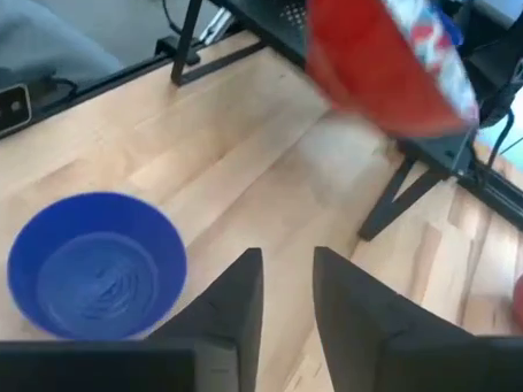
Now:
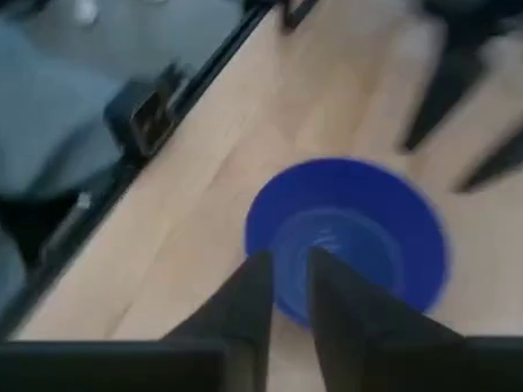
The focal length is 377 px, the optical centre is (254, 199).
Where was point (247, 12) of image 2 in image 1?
[157, 54]
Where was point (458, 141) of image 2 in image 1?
[258, 222]
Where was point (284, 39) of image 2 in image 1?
[172, 89]
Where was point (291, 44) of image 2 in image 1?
[175, 95]
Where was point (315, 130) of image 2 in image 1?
[153, 171]
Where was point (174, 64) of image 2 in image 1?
[54, 70]
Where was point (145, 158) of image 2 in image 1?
out of view
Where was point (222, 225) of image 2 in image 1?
[27, 218]
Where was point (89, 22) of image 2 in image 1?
out of view
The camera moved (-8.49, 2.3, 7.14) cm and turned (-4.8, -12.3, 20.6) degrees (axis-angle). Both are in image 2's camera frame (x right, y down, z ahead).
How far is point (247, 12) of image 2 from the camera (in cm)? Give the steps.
In image 1: (157, 54)
Lens distortion: small
With the camera's turn undone = (157, 54) rotated by (4.8, 12.3, -20.6) degrees = (187, 54)
Disparity in x = 187 − 247 = -60 px
Pixels from centre = 187 − 254 = -67 px
Depth = (focal length × move right − pixels from centre × move ahead) ÷ disparity = (377 × (-8.49) − (-67) × 7.14) ÷ (-60) = (-3200.73 − (-478.38)) ÷ (-60) = -2722.35 ÷ (-60) = 45.4 cm
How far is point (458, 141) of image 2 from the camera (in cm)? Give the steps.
In image 1: (258, 222)
Lens distortion: small
With the camera's turn undone = (258, 222) rotated by (4.8, 12.3, -20.6) degrees = (341, 173)
Disparity in x = 341 − 458 = -117 px
Pixels from centre = 341 − 254 = 87 px
Depth = (focal length × move right − pixels from centre × move ahead) ÷ disparity = (377 × (-8.49) − 87 × 7.14) ÷ (-117) = (-3200.73 − 621.18) ÷ (-117) = -3821.91 ÷ (-117) = 32.7 cm
